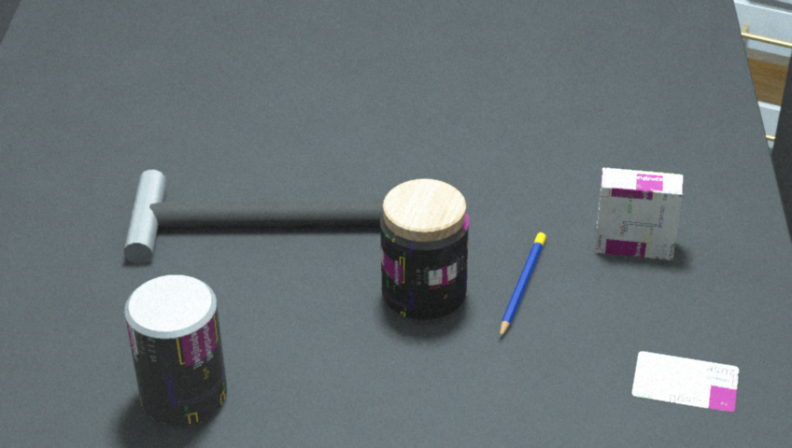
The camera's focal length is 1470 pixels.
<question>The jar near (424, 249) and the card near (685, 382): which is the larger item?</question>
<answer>The jar.</answer>
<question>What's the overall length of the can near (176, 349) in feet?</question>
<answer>~0.4 ft.</answer>
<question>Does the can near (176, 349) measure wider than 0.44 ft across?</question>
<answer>No.</answer>
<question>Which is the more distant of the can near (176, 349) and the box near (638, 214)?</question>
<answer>The box.</answer>
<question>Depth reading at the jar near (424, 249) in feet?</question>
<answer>~4.1 ft.</answer>
